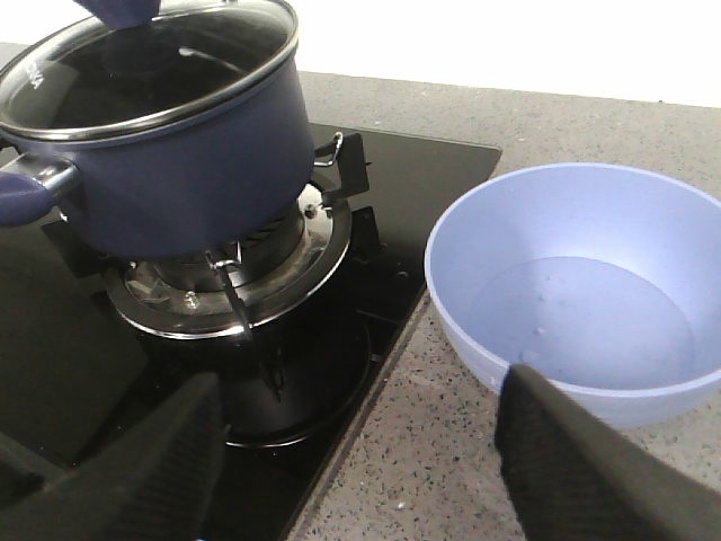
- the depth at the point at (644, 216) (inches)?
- 11.6 in
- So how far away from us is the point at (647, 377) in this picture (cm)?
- 27.8 cm
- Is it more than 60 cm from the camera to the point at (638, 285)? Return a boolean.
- False
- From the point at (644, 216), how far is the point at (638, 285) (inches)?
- 1.5 in
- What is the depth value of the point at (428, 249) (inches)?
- 10.7 in
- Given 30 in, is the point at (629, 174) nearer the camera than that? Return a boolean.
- True
